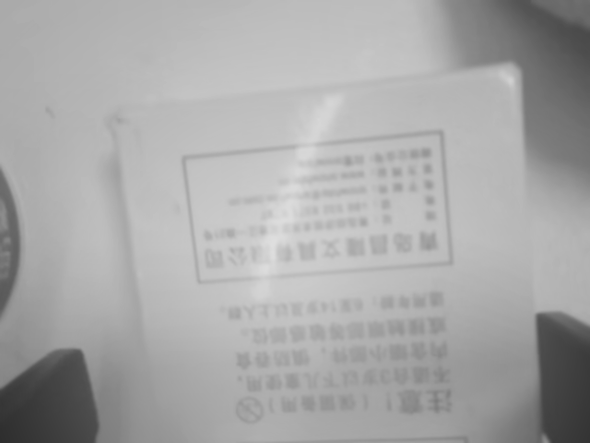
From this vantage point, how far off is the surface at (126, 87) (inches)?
5.9 inches
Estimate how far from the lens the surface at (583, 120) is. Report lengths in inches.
5.4 inches
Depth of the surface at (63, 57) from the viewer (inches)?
6.0 inches
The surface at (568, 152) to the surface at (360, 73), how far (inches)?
2.2 inches
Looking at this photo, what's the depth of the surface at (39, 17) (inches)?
6.0 inches
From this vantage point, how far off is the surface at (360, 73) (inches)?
5.6 inches
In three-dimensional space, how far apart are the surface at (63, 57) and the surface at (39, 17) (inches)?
0.5 inches
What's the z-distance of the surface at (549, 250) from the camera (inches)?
5.6 inches
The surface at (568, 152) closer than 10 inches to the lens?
Yes
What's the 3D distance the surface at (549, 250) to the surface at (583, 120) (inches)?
1.3 inches
